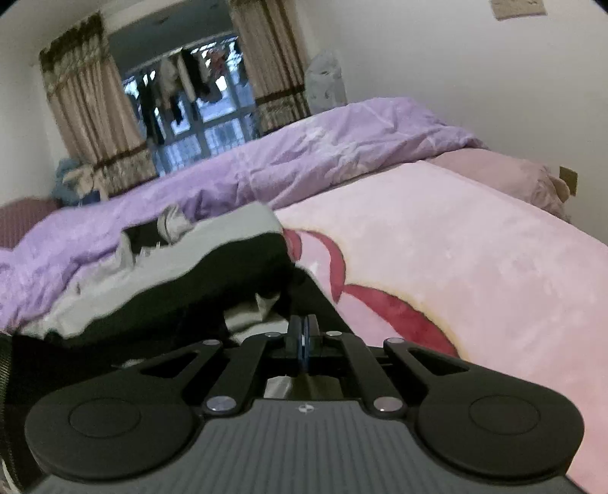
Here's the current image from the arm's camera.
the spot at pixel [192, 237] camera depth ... 15.9 inches
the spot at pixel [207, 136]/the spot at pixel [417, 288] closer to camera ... The spot at pixel [417, 288]
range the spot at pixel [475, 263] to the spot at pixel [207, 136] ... 144.9 inches
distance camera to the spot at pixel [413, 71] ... 48.1 inches
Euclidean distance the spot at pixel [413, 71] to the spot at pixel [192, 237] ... 58.2 inches
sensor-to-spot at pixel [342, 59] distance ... 72.8 inches
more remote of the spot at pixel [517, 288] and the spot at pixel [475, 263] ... The spot at pixel [475, 263]
